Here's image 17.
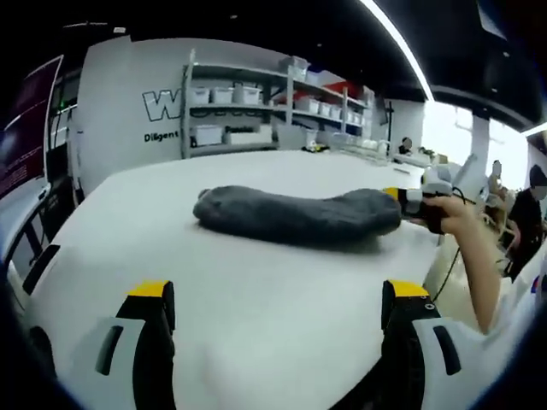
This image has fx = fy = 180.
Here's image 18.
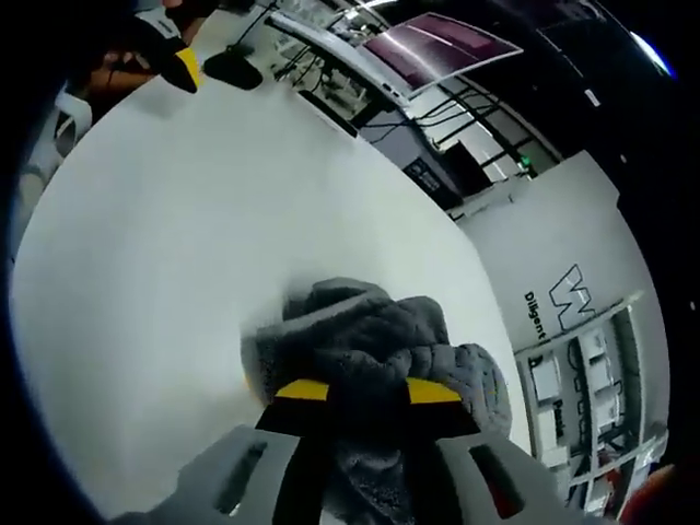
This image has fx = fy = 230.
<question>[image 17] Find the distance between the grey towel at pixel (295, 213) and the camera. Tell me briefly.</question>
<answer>It's 10.5 inches away.</answer>
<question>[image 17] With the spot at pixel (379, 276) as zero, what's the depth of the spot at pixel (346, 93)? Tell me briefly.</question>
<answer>117.7 inches more distance.</answer>
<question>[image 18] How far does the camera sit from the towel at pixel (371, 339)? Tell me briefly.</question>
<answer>I'd estimate 5.0 inches.</answer>
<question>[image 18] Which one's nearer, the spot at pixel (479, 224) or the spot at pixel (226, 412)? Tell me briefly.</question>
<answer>That would be the spot at pixel (226, 412).</answer>
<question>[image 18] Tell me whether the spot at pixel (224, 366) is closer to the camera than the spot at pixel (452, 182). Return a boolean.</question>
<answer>true</answer>
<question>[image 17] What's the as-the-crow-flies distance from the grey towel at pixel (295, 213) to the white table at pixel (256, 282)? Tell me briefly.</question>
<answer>Just about 4.6 inches.</answer>
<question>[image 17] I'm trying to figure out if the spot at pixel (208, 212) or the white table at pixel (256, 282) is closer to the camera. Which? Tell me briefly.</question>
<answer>The white table at pixel (256, 282).</answer>
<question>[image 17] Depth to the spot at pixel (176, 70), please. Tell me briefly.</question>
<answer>The camera is 70.6 inches from the spot at pixel (176, 70).</answer>
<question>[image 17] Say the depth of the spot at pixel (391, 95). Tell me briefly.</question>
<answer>About 179.2 inches.</answer>
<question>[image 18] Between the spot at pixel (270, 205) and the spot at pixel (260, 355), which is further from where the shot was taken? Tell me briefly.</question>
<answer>The spot at pixel (270, 205) lies farther out.</answer>
